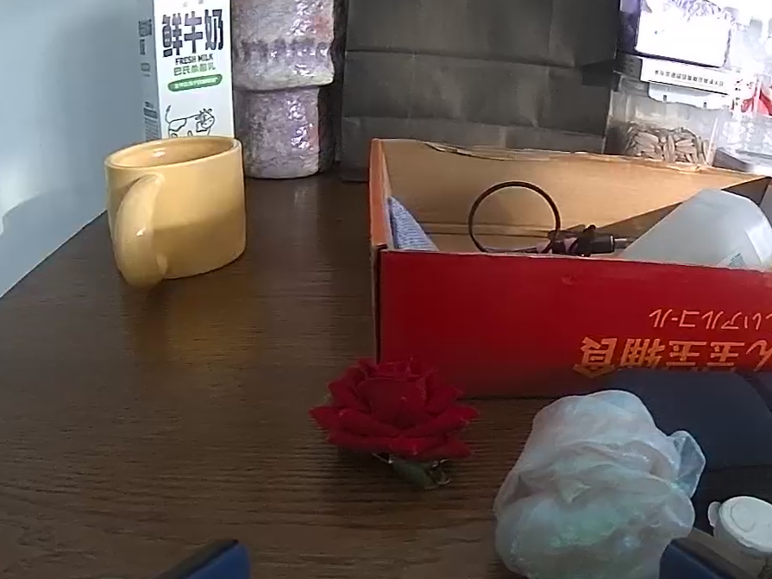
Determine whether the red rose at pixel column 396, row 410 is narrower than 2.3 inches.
yes
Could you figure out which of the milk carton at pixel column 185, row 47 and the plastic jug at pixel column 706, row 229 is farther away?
the milk carton
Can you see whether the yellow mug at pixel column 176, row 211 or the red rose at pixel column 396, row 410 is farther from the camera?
the yellow mug
